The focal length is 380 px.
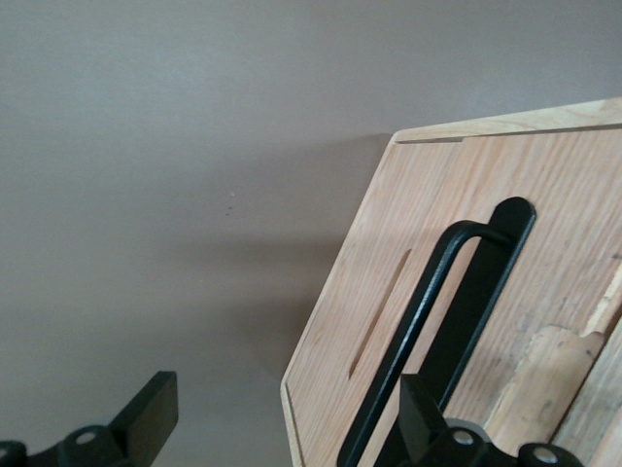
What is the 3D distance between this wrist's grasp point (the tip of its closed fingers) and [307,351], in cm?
27.1

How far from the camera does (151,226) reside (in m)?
0.396

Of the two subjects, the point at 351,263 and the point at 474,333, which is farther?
the point at 351,263

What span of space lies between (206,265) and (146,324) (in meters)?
0.095

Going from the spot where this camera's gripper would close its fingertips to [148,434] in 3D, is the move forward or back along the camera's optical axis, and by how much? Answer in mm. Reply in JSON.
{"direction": "back", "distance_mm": 43}

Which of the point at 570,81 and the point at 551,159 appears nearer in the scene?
the point at 551,159

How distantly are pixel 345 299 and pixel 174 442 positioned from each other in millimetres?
287

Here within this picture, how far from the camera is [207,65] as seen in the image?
37.4cm

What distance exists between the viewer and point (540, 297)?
6.64 inches

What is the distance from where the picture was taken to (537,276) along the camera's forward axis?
0.174 meters

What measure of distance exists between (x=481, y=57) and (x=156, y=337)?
490 millimetres

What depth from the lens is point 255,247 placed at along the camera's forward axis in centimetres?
42.5

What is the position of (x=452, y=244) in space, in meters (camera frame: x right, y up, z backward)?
(0.068, -0.003, -0.186)

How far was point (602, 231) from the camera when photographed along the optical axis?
15.5 centimetres

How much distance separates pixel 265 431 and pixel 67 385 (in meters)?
0.238

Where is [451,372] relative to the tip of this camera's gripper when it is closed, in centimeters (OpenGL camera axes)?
(8.4, -1.7, -3.2)

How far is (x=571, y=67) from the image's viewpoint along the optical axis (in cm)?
45.7

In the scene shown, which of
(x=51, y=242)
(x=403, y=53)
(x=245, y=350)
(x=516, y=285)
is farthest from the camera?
(x=245, y=350)

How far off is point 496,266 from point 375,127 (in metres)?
0.270

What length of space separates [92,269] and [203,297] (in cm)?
11.7

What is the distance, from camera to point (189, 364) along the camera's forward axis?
1.441 ft

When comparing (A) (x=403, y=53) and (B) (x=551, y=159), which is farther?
(A) (x=403, y=53)

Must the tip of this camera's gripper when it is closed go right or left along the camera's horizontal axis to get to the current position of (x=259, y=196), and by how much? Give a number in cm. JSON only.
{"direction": "left", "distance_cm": 4.7}

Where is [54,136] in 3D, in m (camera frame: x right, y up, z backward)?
(-0.249, 0.098, -0.360)

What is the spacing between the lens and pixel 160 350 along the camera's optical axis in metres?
0.428

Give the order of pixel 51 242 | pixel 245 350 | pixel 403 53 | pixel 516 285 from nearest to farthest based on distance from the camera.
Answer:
pixel 516 285 → pixel 51 242 → pixel 403 53 → pixel 245 350

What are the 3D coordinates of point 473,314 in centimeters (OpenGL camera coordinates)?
(8.3, -4.0, -19.6)
